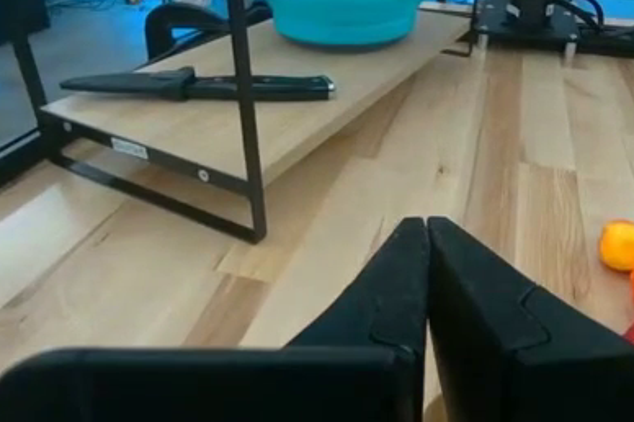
Input: To nudge the fruit at pixel (626,237) with the gripper, which way should the gripper head, right or left, from the camera's view?
Output: right
Input: To slip past the fruit at pixel (626,237) without contact, should the gripper travel along the right or left part of the frame?
Output: left
